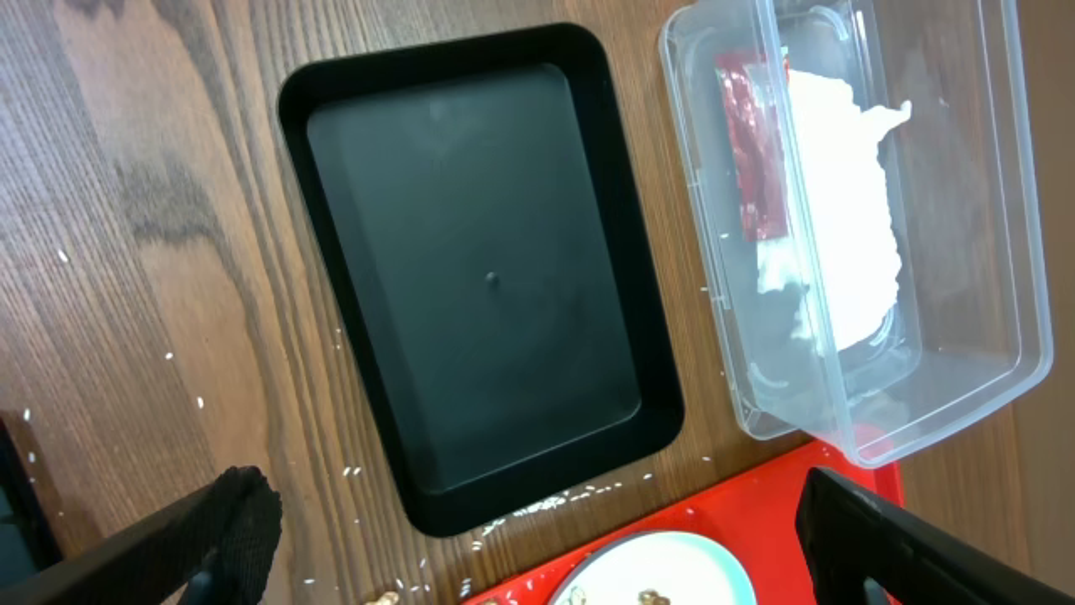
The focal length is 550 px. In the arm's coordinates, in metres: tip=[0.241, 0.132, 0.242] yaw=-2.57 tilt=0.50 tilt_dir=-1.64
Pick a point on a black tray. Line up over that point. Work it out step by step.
Black tray: pixel (454, 136)
Where the gripper would land: (408, 333)
Offset right in the image ≈ 0.029 m
Offset up in the image ≈ 0.122 m
Image right, in the arm's axes = (cos(yaw), sin(yaw)) = (cos(-2.57), sin(-2.57)) = (-0.841, -0.541)
Image up, in the arm's axes = (-sin(yaw), cos(yaw)) = (0.541, -0.841)
Move = offset right · image right + offset up · image up = 0.029 · (-0.841, -0.541) + 0.122 · (0.541, -0.841) = (0.042, -0.118) m
Target = tip + move = (0.241, 0.132) + (0.042, -0.118) = (0.283, 0.014) m
Distance to move = √(0.042² + (-0.118)²) = 0.125 m
Lined up before the move (within 0.02 m)? 0.125 ≥ 0.02, so no
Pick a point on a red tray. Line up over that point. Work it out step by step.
Red tray: pixel (741, 513)
Where the gripper would land: (408, 333)
Offset right in the image ≈ 0.254 m
Offset up in the image ≈ -0.149 m
Image right, in the arm's axes = (cos(yaw), sin(yaw)) = (cos(-2.57), sin(-2.57)) = (-0.841, -0.541)
Image up, in the arm's axes = (-sin(yaw), cos(yaw)) = (0.541, -0.841)
Move = offset right · image right + offset up · image up = 0.254 · (-0.841, -0.541) + (-0.149) · (0.541, -0.841) = (-0.294, -0.012) m
Target = tip + move = (0.241, 0.132) + (-0.294, -0.012) = (-0.053, 0.120) m
Distance to move = √((-0.294)² + (-0.012)²) = 0.294 m
Lined up before the move (within 0.02 m)? 0.294 ≥ 0.02, so no
